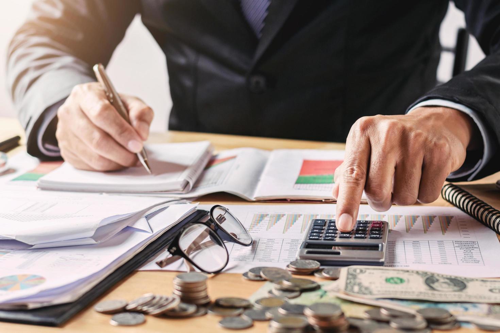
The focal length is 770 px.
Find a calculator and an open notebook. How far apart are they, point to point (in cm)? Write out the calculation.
Calculator: pixel (345, 243), depth: about 65.3 cm
Open notebook: pixel (137, 178), depth: about 84.4 cm
Gap in the image plane: about 21.0 cm
Depth gap = 84.4 - 65.3 = 19.1 cm
Straight-line distance = sqrt(gap in the image plane^2 + depth gap^2) = sqrt(21.0^2 + 19.1^2) = 28.4 cm
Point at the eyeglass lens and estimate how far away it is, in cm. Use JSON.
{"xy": [203, 247], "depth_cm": 64.9}
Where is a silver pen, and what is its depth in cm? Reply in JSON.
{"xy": [117, 105], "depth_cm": 87.4}
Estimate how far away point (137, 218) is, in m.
0.710
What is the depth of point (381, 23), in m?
1.044
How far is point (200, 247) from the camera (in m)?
0.648
